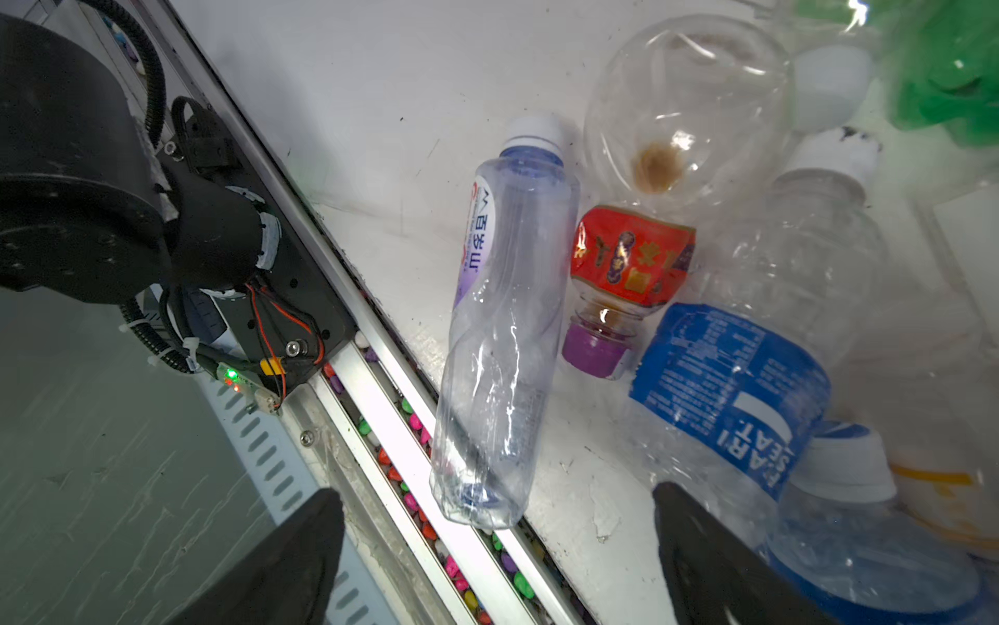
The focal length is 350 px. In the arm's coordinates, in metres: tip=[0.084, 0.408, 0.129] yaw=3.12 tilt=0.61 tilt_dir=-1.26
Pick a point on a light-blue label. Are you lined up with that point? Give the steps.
Light-blue label: pixel (730, 383)
Going straight down, the gripper lands at: (522, 439)
Offset right in the image: about 0.079 m
Offset up in the image: about 0.026 m
Image right, in the arm's axes = (cos(yaw), sin(yaw)) = (cos(3.12), sin(3.12)) = (-1.000, 0.022)
Image up, in the arm's axes = (-sin(yaw), cos(yaw)) = (-0.022, -1.000)
Move = offset right * image right + offset up * image up = 0.079 * (-1.000, 0.022) + 0.026 * (-0.022, -1.000) = (-0.080, -0.024) m
Goal = tip + move = (0.084, 0.408) + (-0.080, -0.024) = (0.004, 0.384) m
Length of the move = sqrt((-0.080)^2 + (-0.024)^2) = 0.084 m
Lined up (within 0.02 m)? 0.084 >= 0.02, so no
